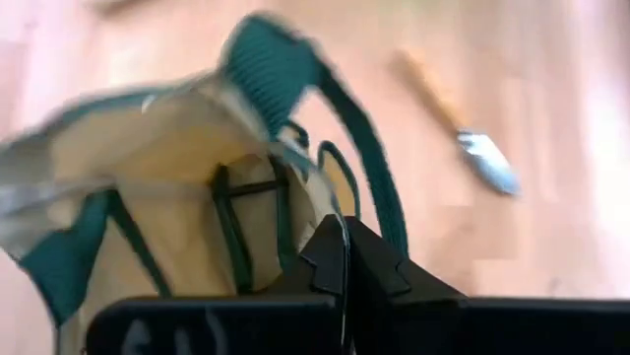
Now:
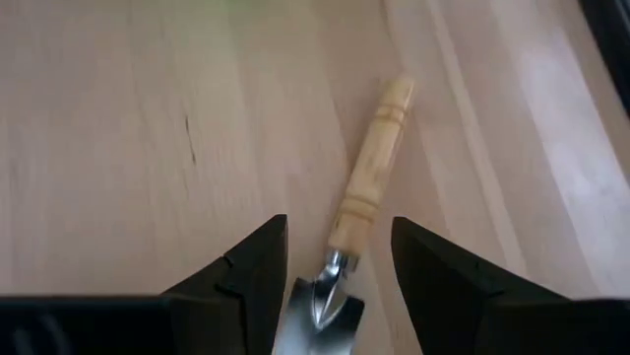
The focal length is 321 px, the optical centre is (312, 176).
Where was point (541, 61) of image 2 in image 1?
[590, 53]
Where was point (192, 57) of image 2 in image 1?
[392, 18]
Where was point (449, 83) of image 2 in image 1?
[522, 55]
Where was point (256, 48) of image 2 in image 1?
[421, 18]
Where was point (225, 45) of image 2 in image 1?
[407, 15]
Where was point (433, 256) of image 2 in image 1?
on the gripper
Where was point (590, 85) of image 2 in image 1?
[624, 74]
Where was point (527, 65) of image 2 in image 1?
[578, 54]
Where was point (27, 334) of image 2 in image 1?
on the gripper
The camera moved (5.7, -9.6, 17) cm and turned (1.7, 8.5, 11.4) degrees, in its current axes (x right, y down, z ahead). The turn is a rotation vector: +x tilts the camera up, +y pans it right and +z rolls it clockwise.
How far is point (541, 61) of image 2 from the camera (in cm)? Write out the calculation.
Match in image 1: (590, 53)
Lens distortion: small
With the camera's turn undone = (590, 53) rotated by (-1.7, -8.5, -11.4) degrees = (489, 33)
Disparity in x = 489 − 541 = -52 px
Pixels from centre = 489 − 312 = 177 px
Depth = (focal length × move right − pixels from centre × move ahead) / disparity = (321 × 5.7 − 177 × 17) / (-52) = (1829.7 − 3009) / (-52) = -1179.3 / (-52) = 22.7 cm
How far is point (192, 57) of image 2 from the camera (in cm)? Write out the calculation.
Match in image 1: (392, 18)
Lens distortion: small
With the camera's turn undone = (392, 18) rotated by (-1.7, -8.5, -11.4) degrees = (312, 25)
Disparity in x = 312 − 192 = 120 px
Pixels from centre = 312 − 312 = 0 px
Depth = (focal length × move right − pixels from centre × move ahead) / disparity = (321 × 5.7 − 0 × 17) / 120 = (1829.7 − 0) / 120 = 1829.7 / 120 = 15.2 cm
